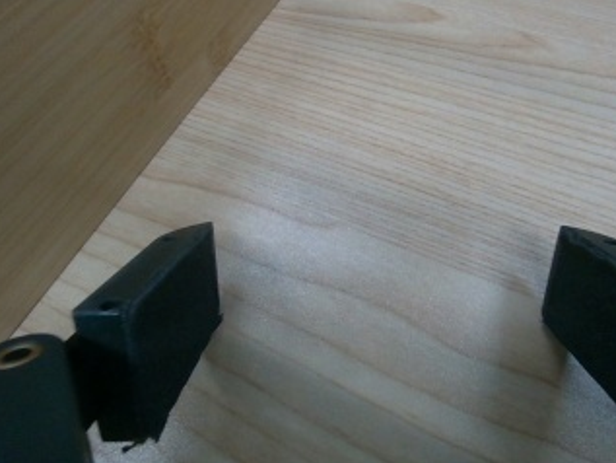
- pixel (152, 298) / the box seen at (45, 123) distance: 5.2 centimetres
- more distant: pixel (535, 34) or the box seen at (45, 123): pixel (535, 34)
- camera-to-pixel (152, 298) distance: 6.6 centimetres
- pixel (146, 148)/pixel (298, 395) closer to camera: pixel (298, 395)
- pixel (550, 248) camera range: 10.5 centimetres
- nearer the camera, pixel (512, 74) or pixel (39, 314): pixel (39, 314)
